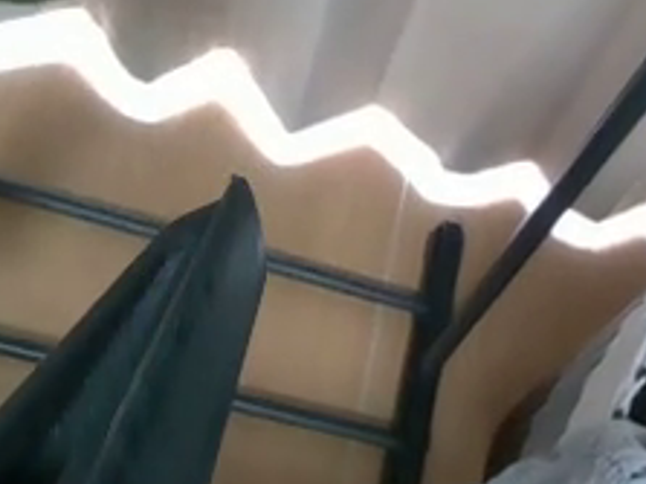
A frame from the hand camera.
The spot at (47, 407) and the spot at (349, 320): which one is nearer to the camera? -> spot at (47, 407)
Say how far the spot at (97, 181) is from the spot at (47, 244). Report lengths in centimeters. -> 8
At what distance from the camera does the spot at (47, 244) appear in centimeters? -> 95
What's the camera's distance to the spot at (108, 213) in centimeters? -> 97
